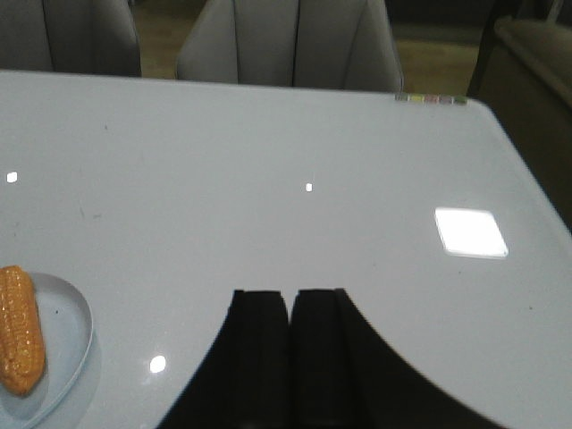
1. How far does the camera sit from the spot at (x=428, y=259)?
52.4 cm.
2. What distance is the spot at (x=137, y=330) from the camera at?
43.3 cm.
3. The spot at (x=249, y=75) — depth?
100.6 cm.
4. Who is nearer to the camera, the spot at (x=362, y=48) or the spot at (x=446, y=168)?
The spot at (x=446, y=168).
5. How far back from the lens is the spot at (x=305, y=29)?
97.4 cm.
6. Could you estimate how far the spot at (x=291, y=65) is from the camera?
101.1 cm.
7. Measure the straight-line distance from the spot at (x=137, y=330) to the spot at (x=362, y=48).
73.0 cm.
